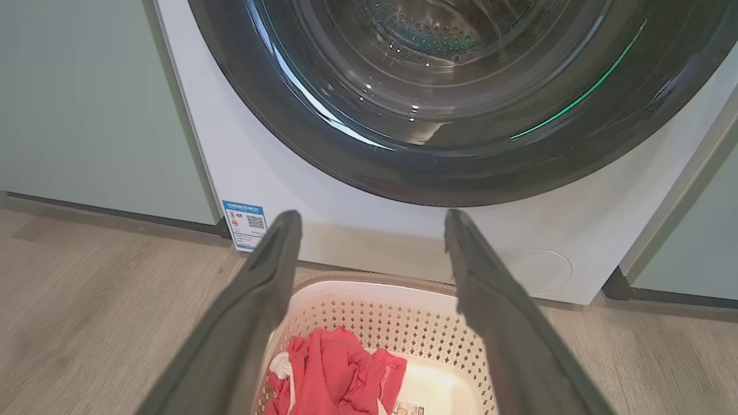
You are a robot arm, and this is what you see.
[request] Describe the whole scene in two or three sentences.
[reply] A white front-loading washing machine with a dark round door stands between pale grey-green cabinet panels on a wood-look floor. In front of it is a light-coloured perforated basket with some red fabric inside. Blurry gripper fingers reach in from the bottom of the view.
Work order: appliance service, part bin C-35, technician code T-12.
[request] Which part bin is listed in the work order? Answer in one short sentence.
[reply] The part bin listed is C-35.
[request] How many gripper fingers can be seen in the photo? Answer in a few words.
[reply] Two gripper fingers
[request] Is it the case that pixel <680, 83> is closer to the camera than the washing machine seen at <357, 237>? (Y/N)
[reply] Y.
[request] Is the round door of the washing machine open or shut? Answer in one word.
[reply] Shut
